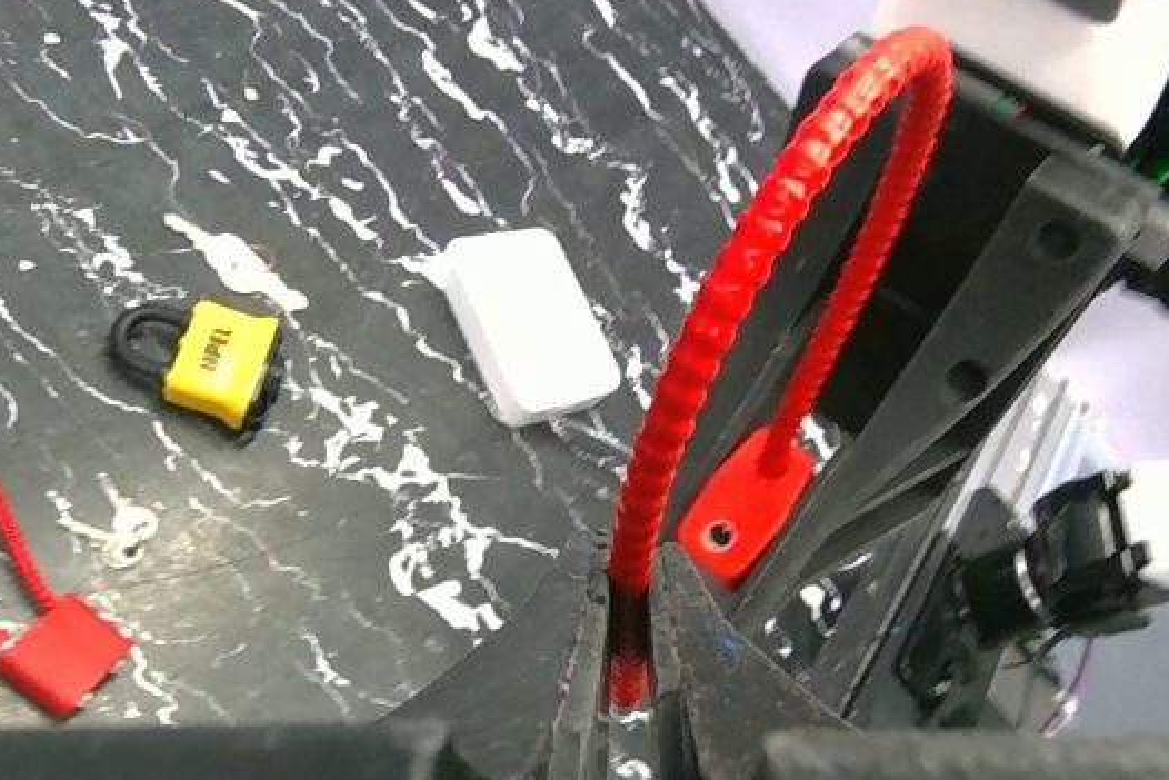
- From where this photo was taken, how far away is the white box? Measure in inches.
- 20.3 inches
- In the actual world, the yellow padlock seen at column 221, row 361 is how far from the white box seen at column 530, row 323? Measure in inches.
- 6.4 inches
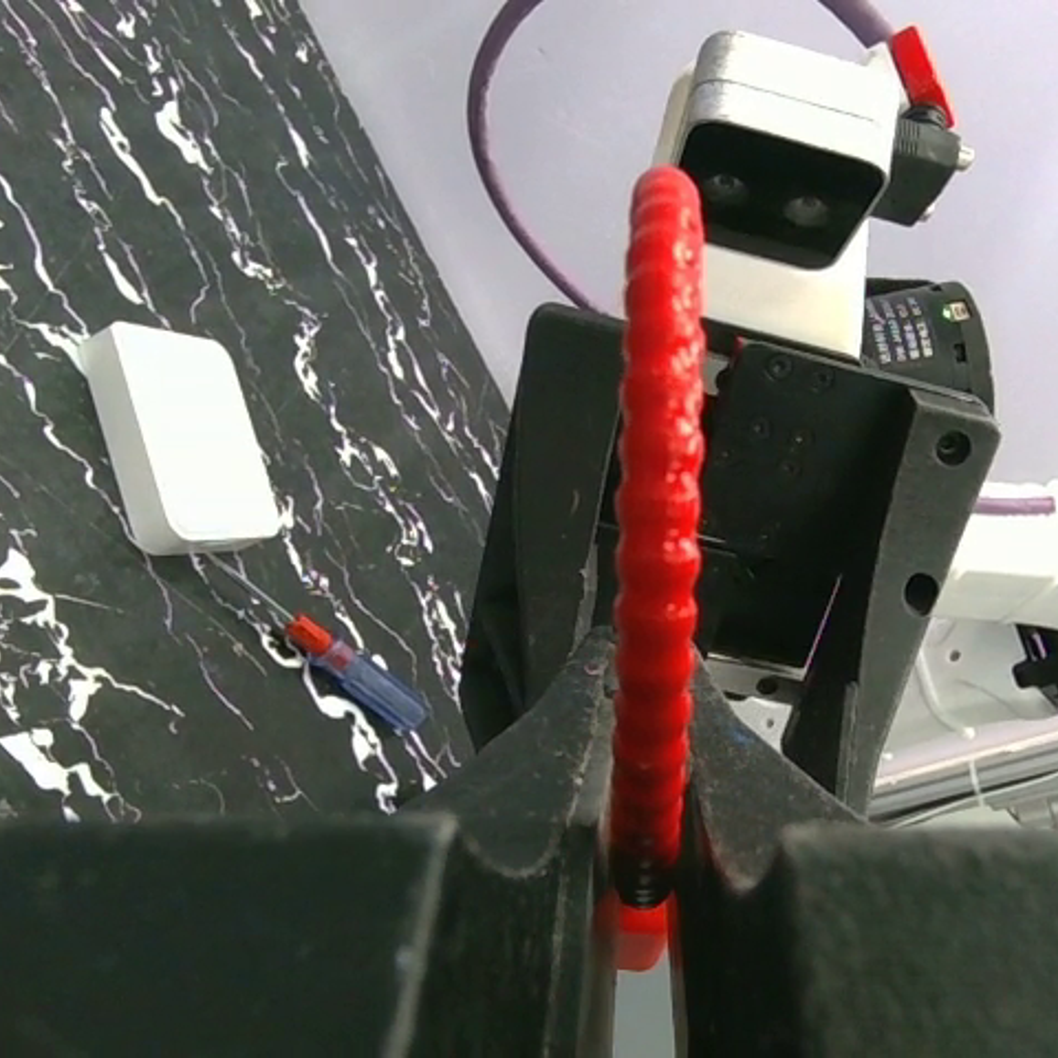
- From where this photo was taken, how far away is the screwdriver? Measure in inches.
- 19.9 inches
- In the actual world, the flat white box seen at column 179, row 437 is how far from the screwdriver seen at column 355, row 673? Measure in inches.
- 5.9 inches
